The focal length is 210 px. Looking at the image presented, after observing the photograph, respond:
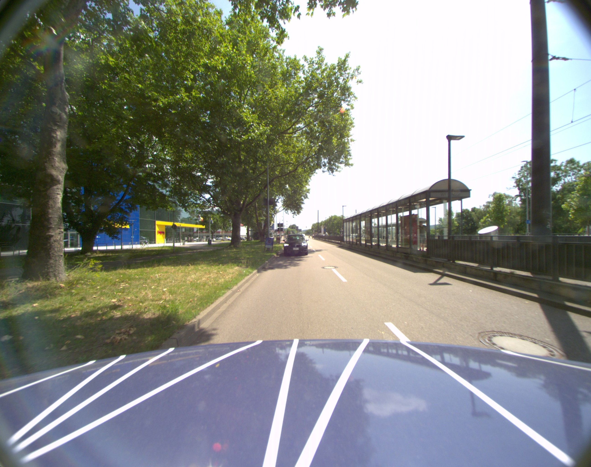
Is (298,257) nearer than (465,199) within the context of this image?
No

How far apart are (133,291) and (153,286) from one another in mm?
550

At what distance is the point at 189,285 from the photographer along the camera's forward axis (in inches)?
244

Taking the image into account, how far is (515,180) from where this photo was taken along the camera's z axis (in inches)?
1679

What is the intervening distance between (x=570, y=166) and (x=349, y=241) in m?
48.2

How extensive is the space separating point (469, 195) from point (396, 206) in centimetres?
324

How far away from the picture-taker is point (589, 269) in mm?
3821

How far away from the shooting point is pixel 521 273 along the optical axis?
4.98 m

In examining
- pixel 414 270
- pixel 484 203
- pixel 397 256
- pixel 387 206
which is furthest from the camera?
pixel 484 203

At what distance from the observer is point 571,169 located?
37783 millimetres

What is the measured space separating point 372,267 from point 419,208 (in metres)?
4.62

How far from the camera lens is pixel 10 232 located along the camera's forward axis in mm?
22484

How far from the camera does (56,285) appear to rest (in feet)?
17.0

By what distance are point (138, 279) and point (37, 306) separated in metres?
2.75

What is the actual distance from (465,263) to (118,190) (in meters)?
35.1

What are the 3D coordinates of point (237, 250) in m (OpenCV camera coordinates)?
(-5.49, 1.41, 19.40)

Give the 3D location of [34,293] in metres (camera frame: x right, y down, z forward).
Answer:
(-5.89, 1.29, 4.66)

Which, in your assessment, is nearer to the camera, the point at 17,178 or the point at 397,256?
the point at 397,256

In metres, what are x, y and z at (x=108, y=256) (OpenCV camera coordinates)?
(-17.82, 1.96, 19.69)

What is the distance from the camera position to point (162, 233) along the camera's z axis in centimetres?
4816

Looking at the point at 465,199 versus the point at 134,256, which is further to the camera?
the point at 134,256

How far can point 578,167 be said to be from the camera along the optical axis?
3805 centimetres

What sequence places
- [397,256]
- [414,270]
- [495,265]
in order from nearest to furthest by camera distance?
1. [495,265]
2. [414,270]
3. [397,256]
